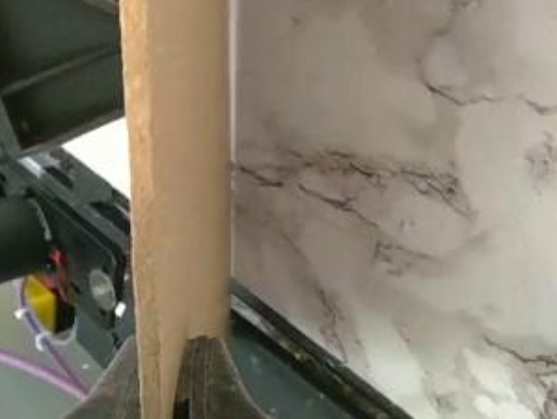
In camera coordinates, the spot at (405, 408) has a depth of 350 millimeters.
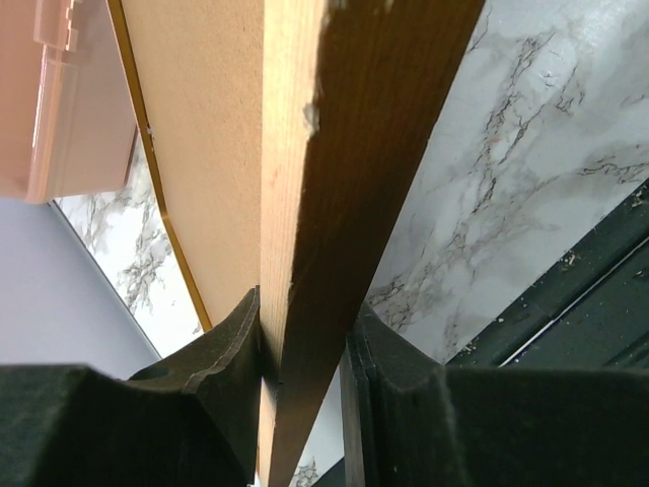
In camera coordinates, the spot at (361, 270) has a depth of 88 millimeters.
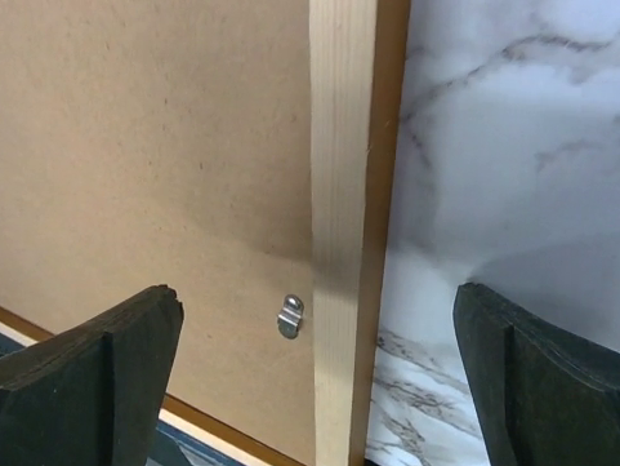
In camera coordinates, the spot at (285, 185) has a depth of 154 millimeters.
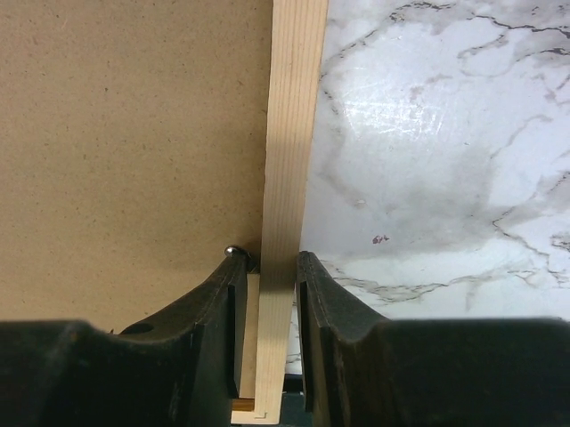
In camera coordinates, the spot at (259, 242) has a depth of 148 millimeters.
